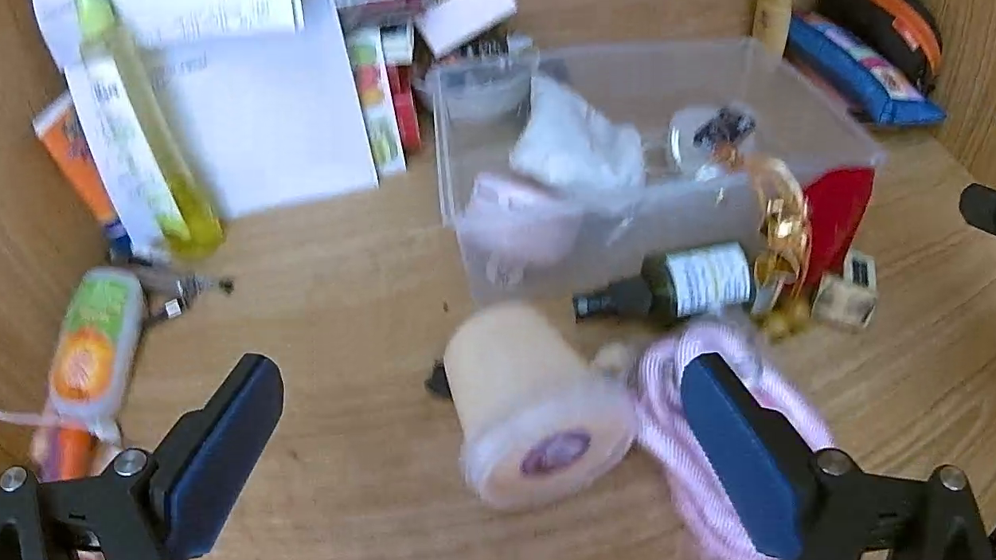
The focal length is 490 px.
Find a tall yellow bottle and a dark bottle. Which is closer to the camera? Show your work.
Tall yellow bottle: pixel (145, 142), depth ≈ 24.4 cm
Dark bottle: pixel (675, 285), depth ≈ 21.3 cm
Comparison: 21.3 < 24.4
Closer to the camera: dark bottle
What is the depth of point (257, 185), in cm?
32.9
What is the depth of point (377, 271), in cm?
28.8
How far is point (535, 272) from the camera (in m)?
0.242
